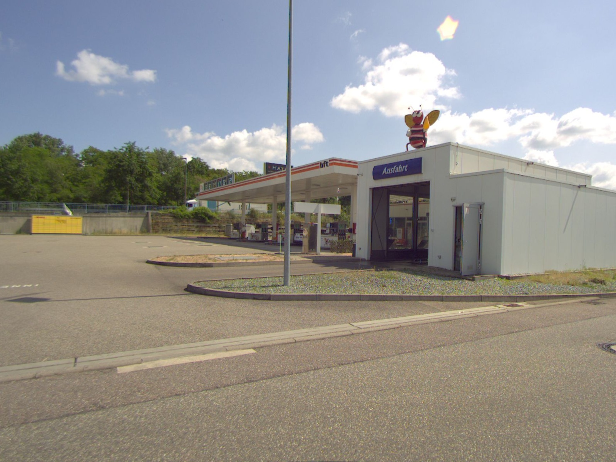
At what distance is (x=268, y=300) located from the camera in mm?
7936

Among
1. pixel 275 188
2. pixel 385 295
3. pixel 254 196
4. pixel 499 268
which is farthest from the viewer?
pixel 254 196

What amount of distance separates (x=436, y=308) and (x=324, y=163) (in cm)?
1598

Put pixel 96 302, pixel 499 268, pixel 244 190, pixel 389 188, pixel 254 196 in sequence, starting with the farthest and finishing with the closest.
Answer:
1. pixel 254 196
2. pixel 244 190
3. pixel 389 188
4. pixel 499 268
5. pixel 96 302

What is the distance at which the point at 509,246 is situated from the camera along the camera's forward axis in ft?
39.1

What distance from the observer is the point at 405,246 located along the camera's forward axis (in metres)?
19.7

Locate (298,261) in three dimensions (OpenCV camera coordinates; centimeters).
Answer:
(-36, 117, 1499)

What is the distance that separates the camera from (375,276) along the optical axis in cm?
1042

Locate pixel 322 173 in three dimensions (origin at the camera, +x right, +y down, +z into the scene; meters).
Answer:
(0.95, -3.66, 24.89)

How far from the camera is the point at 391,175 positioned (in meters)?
15.8

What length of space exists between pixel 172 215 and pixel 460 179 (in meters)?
45.5

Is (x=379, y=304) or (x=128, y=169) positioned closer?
(x=379, y=304)

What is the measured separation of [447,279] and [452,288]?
1040mm

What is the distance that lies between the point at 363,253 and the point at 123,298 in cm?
1138

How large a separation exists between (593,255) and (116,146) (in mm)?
53359

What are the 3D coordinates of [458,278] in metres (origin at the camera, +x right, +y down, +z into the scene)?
(4.26, 1.30, 10.44)

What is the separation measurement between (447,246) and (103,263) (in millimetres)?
11779

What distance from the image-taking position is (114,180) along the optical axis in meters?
49.8

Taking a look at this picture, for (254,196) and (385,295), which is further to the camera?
(254,196)

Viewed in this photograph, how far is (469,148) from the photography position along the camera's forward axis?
552 inches

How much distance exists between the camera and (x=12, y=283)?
9241mm

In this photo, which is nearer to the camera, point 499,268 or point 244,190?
point 499,268

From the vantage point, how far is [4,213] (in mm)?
40975
